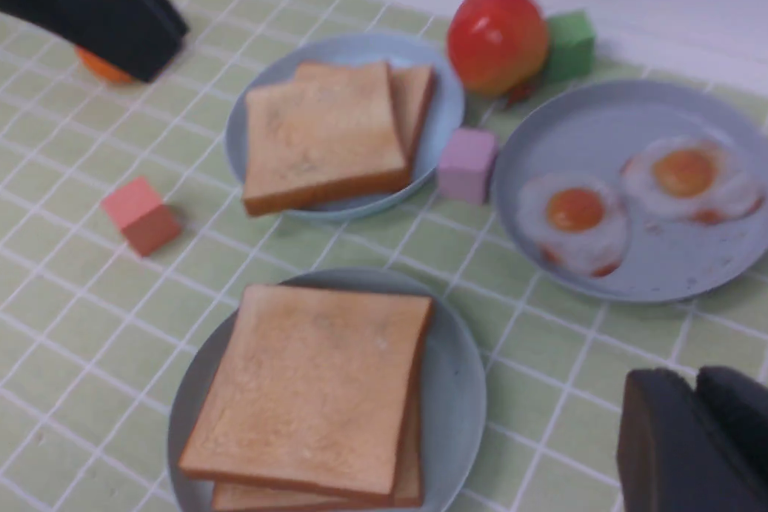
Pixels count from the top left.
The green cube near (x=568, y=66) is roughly 3.4 cm across.
